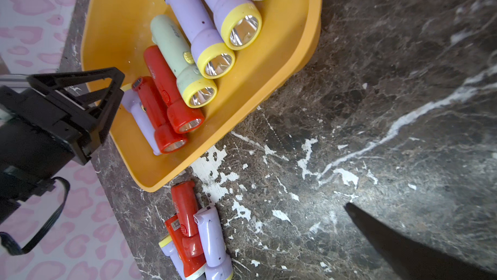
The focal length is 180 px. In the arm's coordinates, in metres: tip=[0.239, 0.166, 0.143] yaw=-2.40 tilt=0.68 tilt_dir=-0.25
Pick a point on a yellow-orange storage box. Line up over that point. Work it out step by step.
Yellow-orange storage box: at (311, 34)
Going straight down, the gripper lands at: (305, 197)
Gap right in the image ≈ 0.024 m
Gap up in the image ≈ 0.112 m
Image right, in the arm's axes = (cos(yaw), sin(yaw)) = (cos(-2.40), sin(-2.40)) = (-0.737, -0.675)
Image up, in the arm's axes = (-sin(yaw), cos(yaw)) = (0.675, -0.737)
Move = gap right × image right + gap up × image up = 0.024 × (-0.737, -0.675) + 0.112 × (0.675, -0.737) = (0.058, -0.099) m
New position = tip + move = (0.239, 0.166) + (0.058, -0.099) = (0.297, 0.067) m
Distance to move = √(0.058² + (-0.099)²) = 0.115 m
Lined up already (within 0.02 m)? 0.115 ≥ 0.02, so no
